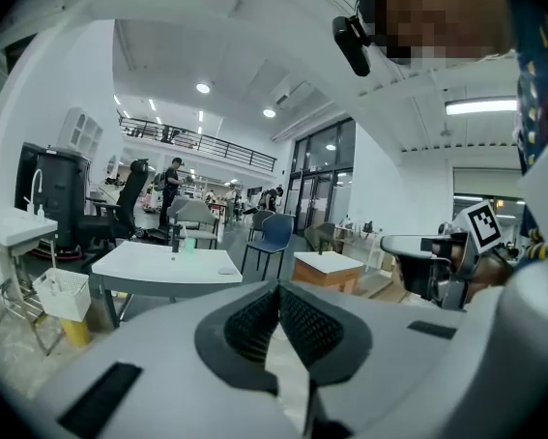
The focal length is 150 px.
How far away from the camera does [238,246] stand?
118.95 inches

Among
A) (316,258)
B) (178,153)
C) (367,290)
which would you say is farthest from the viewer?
(178,153)

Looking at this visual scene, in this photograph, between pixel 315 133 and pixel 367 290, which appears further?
pixel 315 133

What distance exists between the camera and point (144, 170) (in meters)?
1.163

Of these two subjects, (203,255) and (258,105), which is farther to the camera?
(258,105)

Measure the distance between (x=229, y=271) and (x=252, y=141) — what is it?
7.342m

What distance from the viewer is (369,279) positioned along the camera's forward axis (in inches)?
88.88

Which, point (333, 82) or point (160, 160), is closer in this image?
point (333, 82)

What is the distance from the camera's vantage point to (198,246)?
2410 millimetres

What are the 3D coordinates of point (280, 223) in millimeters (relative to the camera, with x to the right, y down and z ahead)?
(88, 58, 1902)

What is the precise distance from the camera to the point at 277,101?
167.24 inches

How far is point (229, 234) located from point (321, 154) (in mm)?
4373

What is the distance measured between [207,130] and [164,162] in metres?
2.524

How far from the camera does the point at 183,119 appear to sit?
5217 millimetres

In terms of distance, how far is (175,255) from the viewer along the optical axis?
0.795 metres

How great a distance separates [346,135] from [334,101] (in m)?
3.456

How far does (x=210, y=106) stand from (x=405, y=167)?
7.279m

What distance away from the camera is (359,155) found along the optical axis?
3.405 metres

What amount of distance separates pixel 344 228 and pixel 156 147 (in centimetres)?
712.7

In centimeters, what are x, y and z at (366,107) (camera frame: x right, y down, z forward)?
(129.1, -154.0, 148.1)

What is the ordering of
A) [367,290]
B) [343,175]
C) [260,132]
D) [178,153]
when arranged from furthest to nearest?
[260,132]
[178,153]
[343,175]
[367,290]

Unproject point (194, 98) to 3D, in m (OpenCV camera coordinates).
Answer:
(-3.383, -5.031, 4.525)

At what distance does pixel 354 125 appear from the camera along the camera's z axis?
3865 millimetres
